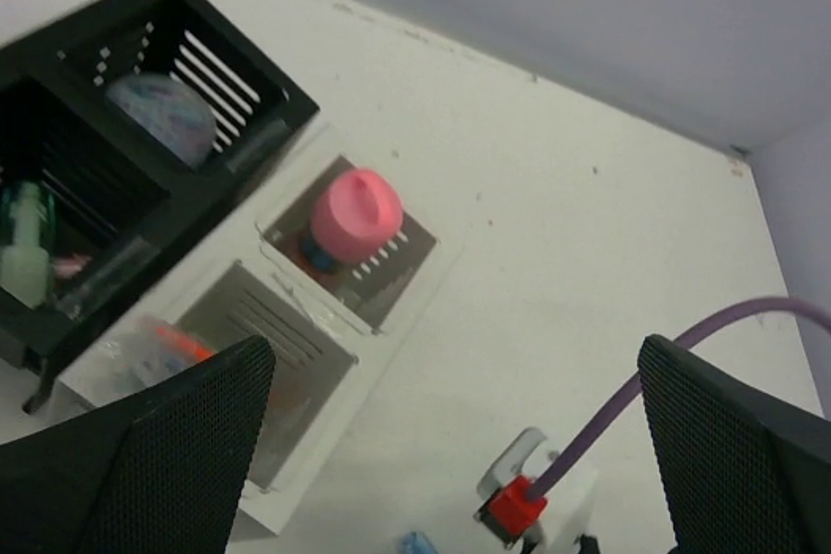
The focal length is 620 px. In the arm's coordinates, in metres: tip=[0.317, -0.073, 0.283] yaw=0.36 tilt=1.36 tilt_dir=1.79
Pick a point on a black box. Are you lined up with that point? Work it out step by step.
Black box: pixel (204, 196)
Spot straight below the gripper: (184, 497)
Error right in the image ≈ -0.044 m (measured parallel to the ground, though from here the point appears right of the landing spot)
Error up in the image ≈ 0.117 m
Image right, in the arm's axes = (cos(yaw), sin(yaw)) = (cos(0.36), sin(0.36)) = (0.936, 0.352)
Image up, in the arm's axes = (-sin(yaw), cos(yaw)) = (-0.352, 0.936)
Move = error right · image right + error up · image up = -0.044 · (0.936, 0.352) + 0.117 · (-0.352, 0.936) = (-0.082, 0.094) m
Goal = tip + move = (0.317, -0.073) + (-0.082, 0.094) = (0.235, 0.021) m
Distance to move = √((-0.082)² + 0.094²) = 0.125 m
Lined up (within 0.02 m)? 0.125 ≥ 0.02, so no
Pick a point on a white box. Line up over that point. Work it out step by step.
White box: pixel (283, 501)
Spot straight below the gripper: (184, 497)
Error right in the image ≈ 0.015 m
Error up in the image ≈ -0.014 m
Image right, in the arm's axes = (cos(yaw), sin(yaw)) = (cos(0.36), sin(0.36)) = (0.936, 0.352)
Image up, in the arm's axes = (-sin(yaw), cos(yaw)) = (-0.352, 0.936)
Move = error right · image right + error up · image up = 0.015 · (0.936, 0.352) + (-0.014) · (-0.352, 0.936) = (0.019, -0.008) m
Goal = tip + move = (0.317, -0.073) + (0.019, -0.008) = (0.336, -0.081) m
Distance to move = √(0.019² + (-0.008)²) = 0.021 m
Lined up before the move (within 0.02 m)? 0.021 ≥ 0.02, so no
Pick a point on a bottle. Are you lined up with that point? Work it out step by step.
Bottle: pixel (354, 209)
Spot straight below the gripper: (184, 497)
Error right in the image ≈ 0.023 m
Error up in the image ≈ 0.124 m
Image right, in the arm's axes = (cos(yaw), sin(yaw)) = (cos(0.36), sin(0.36)) = (0.936, 0.352)
Image up, in the arm's axes = (-sin(yaw), cos(yaw)) = (-0.352, 0.936)
Move = error right · image right + error up · image up = 0.023 · (0.936, 0.352) + 0.124 · (-0.352, 0.936) = (-0.022, 0.124) m
Goal = tip + move = (0.317, -0.073) + (-0.022, 0.124) = (0.295, 0.051) m
Distance to move = √((-0.022)² + 0.124²) = 0.126 m
Lined up (within 0.02 m)? 0.126 ≥ 0.02, so no
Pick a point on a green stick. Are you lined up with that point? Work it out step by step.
Green stick: pixel (26, 239)
Spot straight below the gripper: (184, 497)
Error right in the image ≈ -0.111 m
Error up in the image ≈ 0.112 m
Image right, in the arm's axes = (cos(yaw), sin(yaw)) = (cos(0.36), sin(0.36)) = (0.936, 0.352)
Image up, in the arm's axes = (-sin(yaw), cos(yaw)) = (-0.352, 0.936)
Move = error right · image right + error up · image up = -0.111 · (0.936, 0.352) + 0.112 · (-0.352, 0.936) = (-0.143, 0.066) m
Goal = tip + move = (0.317, -0.073) + (-0.143, 0.066) = (0.174, -0.007) m
Distance to move = √((-0.143)² + 0.066²) = 0.157 m
Lined up (within 0.02 m)? 0.157 ≥ 0.02, so no
